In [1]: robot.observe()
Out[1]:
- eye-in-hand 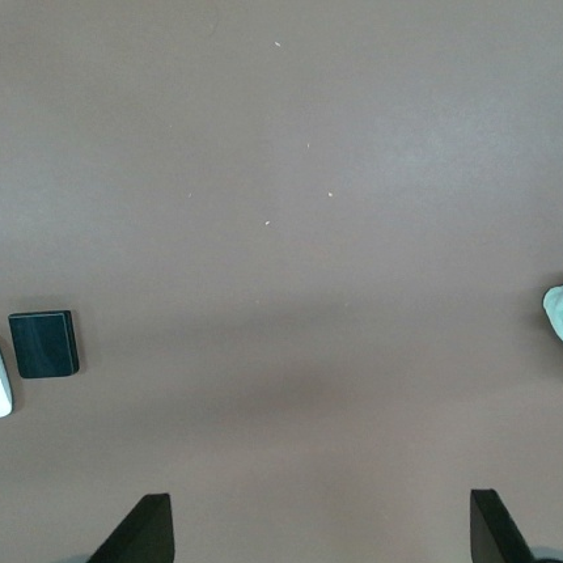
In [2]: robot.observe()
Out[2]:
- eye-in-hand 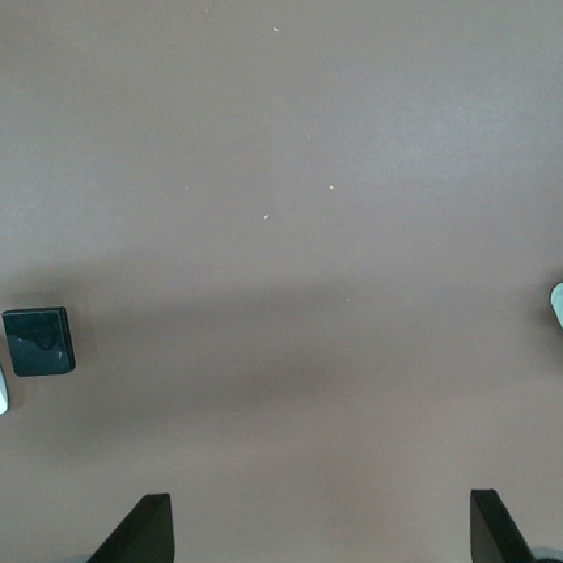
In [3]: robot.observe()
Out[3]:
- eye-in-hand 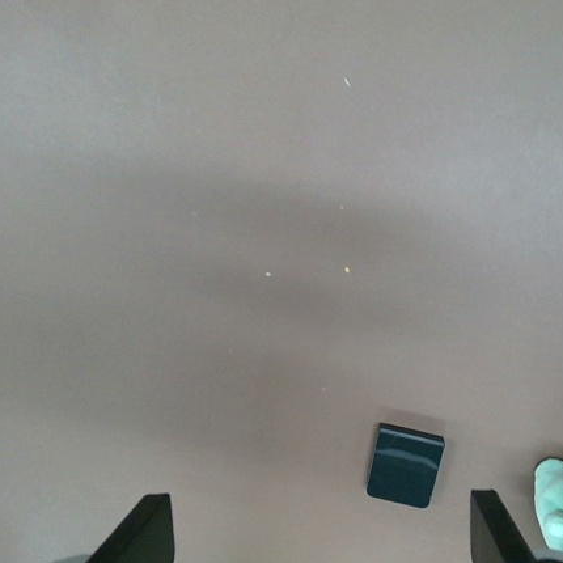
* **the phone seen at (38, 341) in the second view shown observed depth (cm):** 61
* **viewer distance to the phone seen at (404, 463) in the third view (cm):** 55
